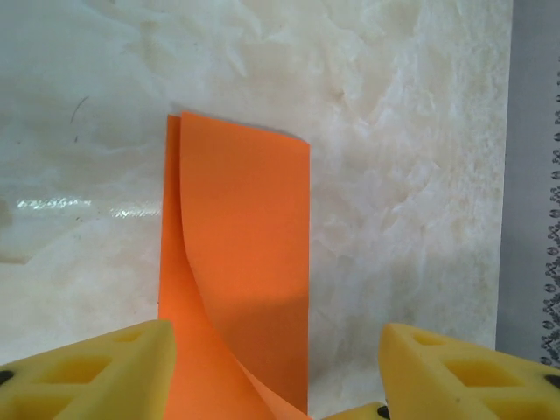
- the paper at column 249, row 262 forward distance from tips along the approach axis: 9cm
- the paper at column 249, row 262 left-right relation to gripper: left
